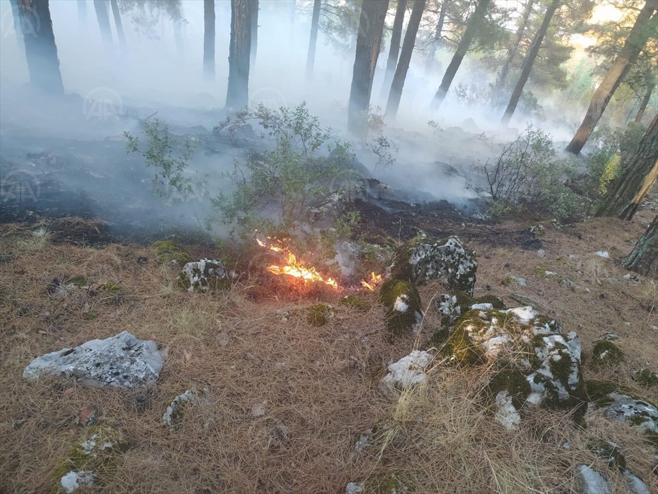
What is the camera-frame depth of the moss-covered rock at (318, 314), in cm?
330.3
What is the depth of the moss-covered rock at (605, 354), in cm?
307.6
